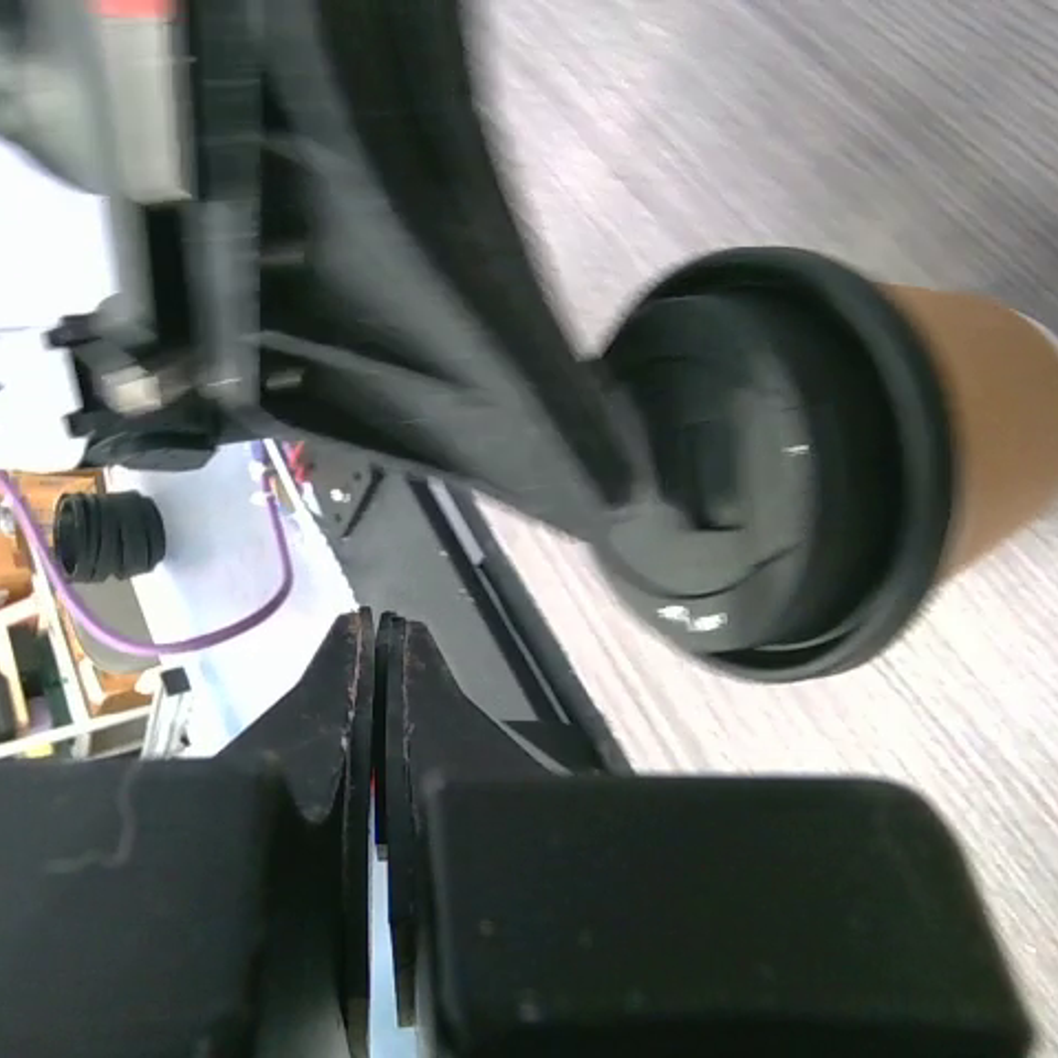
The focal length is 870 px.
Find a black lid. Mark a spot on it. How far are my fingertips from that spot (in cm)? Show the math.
Where the fingertips would meet: pixel (388, 632), depth ~ 14.9 cm
Black lid: pixel (781, 552), depth ~ 15.1 cm
Ahead = object depth - fingertip depth = 15.1 - 14.9 = 0.2 cm
Right of the fingertips ~ 6.9 cm
Down from the fingertips ~ -1.4 cm
Total distance = sqrt(ahead**2 + right**2 + down**2) = sqrt(0.2**2 + 6.9**2 + (-1.4)**2) = 7.0 cm
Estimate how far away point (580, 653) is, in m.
0.370
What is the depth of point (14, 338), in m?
0.426
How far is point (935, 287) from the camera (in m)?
0.222
